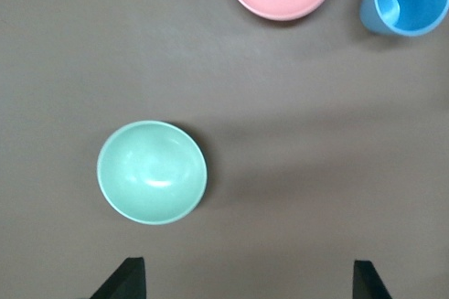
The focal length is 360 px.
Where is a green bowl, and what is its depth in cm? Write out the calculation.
Position in the image: (150, 166)
Edges: (97, 172), (206, 172)
Span in the image = 206 − 97 = 109 px
True span ≈ 13.7 cm
Distance from the camera = focal length × true span / span in the image = 360 × 13.7 / 109 = 45.2 cm
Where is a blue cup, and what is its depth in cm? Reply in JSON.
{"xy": [406, 4], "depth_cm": 45.6}
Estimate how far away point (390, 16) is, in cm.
47.5
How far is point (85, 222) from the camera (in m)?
0.511
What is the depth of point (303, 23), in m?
0.475
